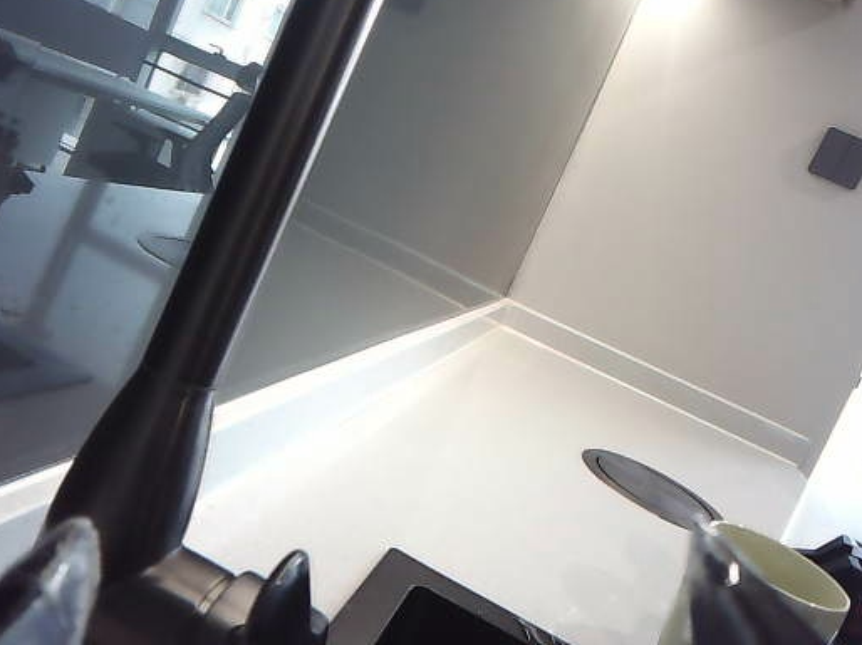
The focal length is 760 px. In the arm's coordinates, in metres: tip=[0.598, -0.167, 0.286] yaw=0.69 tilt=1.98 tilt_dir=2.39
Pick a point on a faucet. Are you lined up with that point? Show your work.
Faucet: pixel (272, 161)
Where the gripper would land if lowered vertically: below the image
Error right in the image: about -0.058 m
Error up in the image: about 0.127 m
Image right, in the arm's axes = (cos(yaw), sin(yaw)) = (cos(0.69), sin(0.69)) = (0.771, 0.637)
Image up, in the arm's axes = (-sin(yaw), cos(yaw)) = (-0.637, 0.771)
Move = error right * image right + error up * image up = -0.058 * (0.771, 0.637) + 0.127 * (-0.637, 0.771) = (-0.126, 0.061) m
Goal = tip + move = (0.598, -0.167) + (-0.126, 0.061) = (0.472, -0.106) m
Length of the move = sqrt((-0.126)^2 + 0.061^2) = 0.140 m
Lined up (within 0.02 m)? 0.140 >= 0.02, so no
